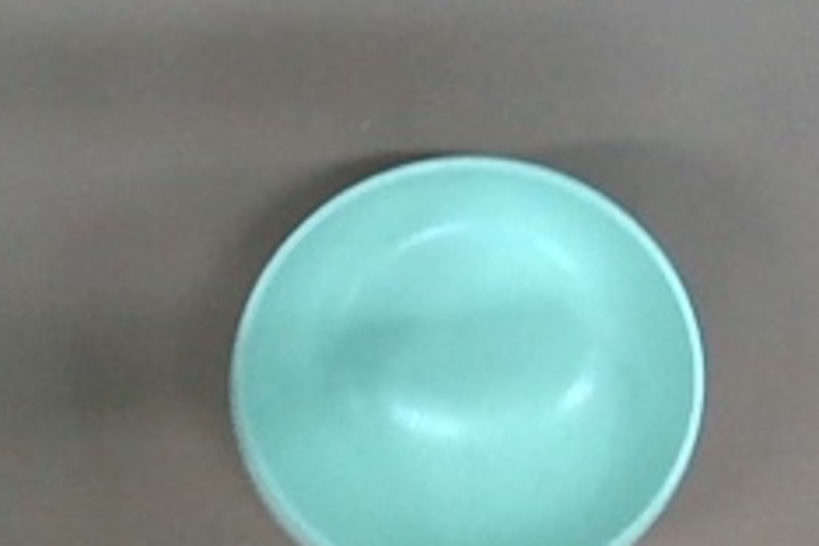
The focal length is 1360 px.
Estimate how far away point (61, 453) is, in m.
0.435
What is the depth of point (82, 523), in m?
0.439
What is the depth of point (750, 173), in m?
0.430
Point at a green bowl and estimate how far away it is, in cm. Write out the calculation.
Location: (470, 369)
Opposite edges: (232, 383), (701, 383)
Size in pixels = 701 - 232 = 469 px
Physical size ≈ 13.8 cm
Distance = focal length * physical size / size in pixels = 1360 * 13.8 / 469 = 40.0 cm
